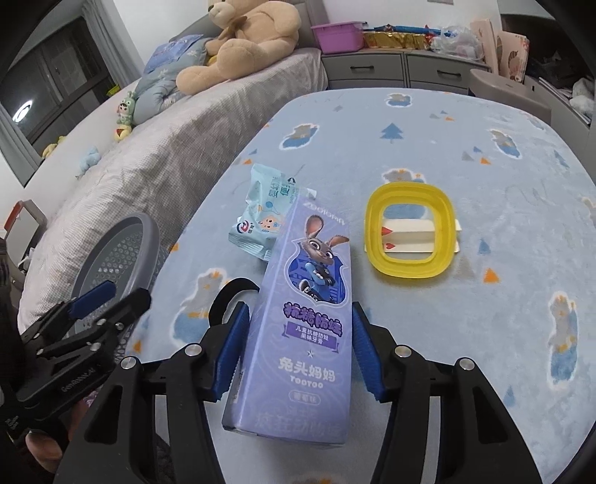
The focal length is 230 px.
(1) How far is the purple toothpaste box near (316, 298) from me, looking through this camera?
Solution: About 10.8 cm
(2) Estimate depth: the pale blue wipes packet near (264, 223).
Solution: About 18.4 cm
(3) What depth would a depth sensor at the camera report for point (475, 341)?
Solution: About 11.7 cm
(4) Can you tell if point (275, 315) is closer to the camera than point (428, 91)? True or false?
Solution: True
